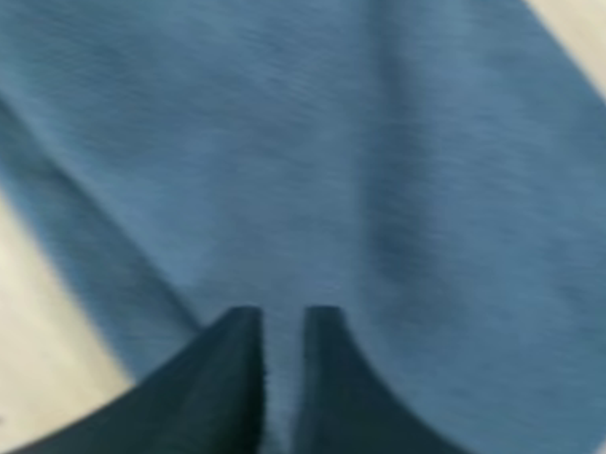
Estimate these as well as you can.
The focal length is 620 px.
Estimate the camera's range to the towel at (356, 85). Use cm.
22.8 cm
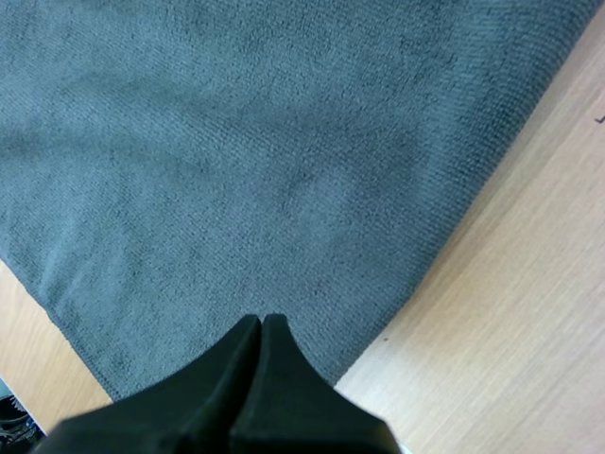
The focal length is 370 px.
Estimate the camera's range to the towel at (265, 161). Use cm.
16.7 cm
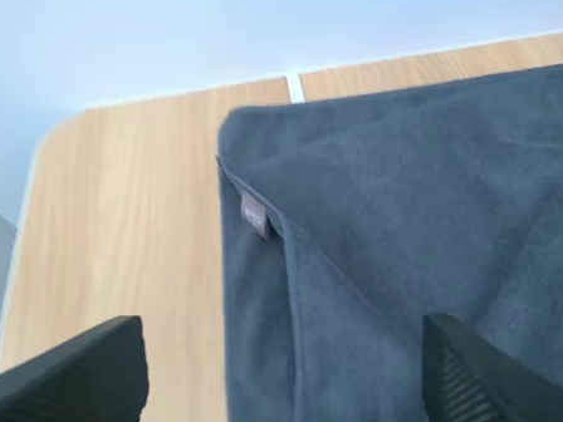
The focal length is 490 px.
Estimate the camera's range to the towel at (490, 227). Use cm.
31.6 cm
